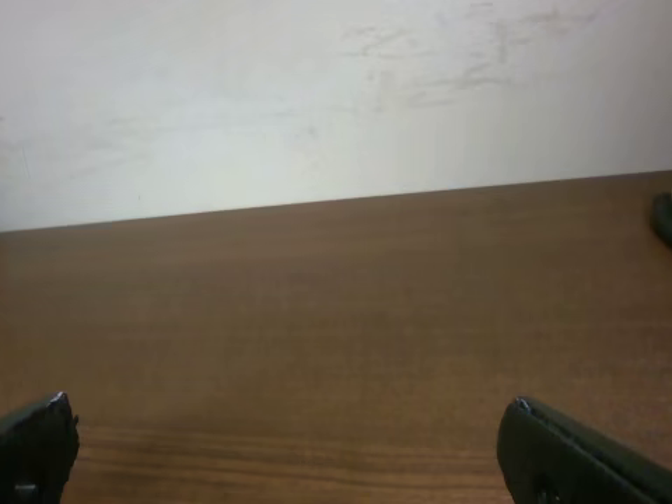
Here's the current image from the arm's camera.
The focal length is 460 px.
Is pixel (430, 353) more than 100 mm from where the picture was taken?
Yes
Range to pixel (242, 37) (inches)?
21.0 in
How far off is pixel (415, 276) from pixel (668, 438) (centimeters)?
22.0 cm
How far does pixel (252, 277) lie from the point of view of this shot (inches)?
18.9 in
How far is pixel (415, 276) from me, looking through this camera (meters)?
0.448 m
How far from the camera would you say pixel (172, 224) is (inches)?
24.7 in
